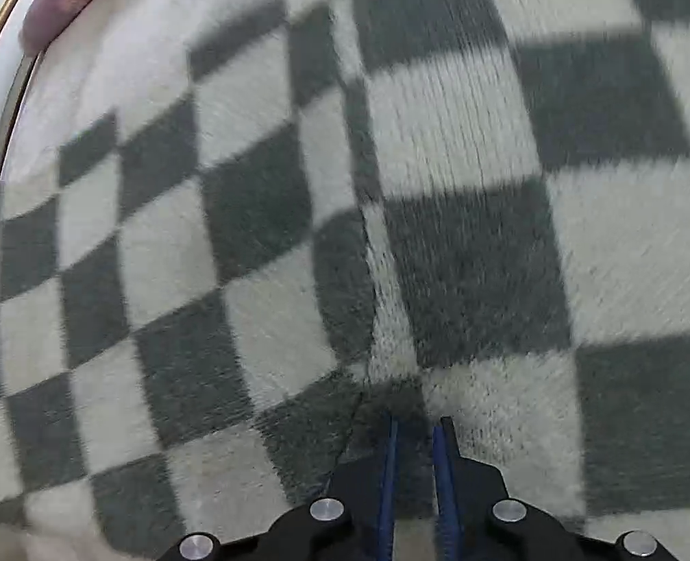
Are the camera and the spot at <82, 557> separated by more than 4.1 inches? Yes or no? Yes
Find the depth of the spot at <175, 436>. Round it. Estimated at 16 centimeters.
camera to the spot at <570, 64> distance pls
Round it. The camera is 11 centimeters from the spot at <570, 64>.
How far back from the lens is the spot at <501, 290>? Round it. Roughly 11 centimeters from the viewpoint.
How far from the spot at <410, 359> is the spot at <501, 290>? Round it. Around 3 centimeters, point to point.
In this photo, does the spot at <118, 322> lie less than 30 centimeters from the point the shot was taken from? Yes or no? Yes
